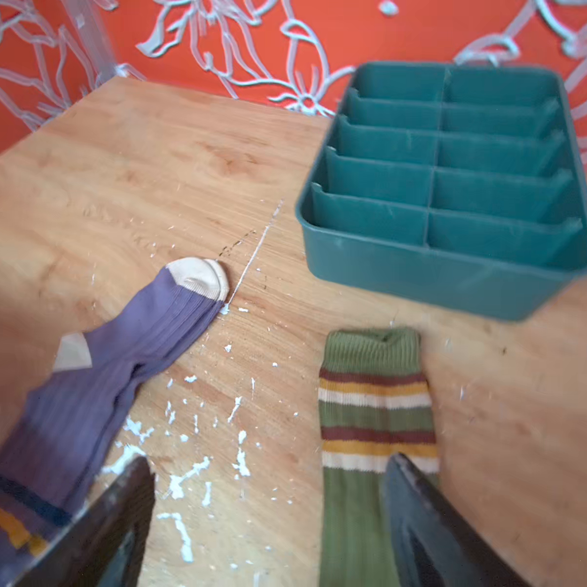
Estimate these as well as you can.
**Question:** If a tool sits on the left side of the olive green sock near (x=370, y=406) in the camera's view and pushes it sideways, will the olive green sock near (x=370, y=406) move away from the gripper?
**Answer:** yes

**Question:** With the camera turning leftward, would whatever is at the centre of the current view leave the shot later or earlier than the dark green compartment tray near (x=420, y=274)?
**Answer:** later

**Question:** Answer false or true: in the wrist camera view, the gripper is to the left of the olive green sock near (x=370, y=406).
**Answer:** true

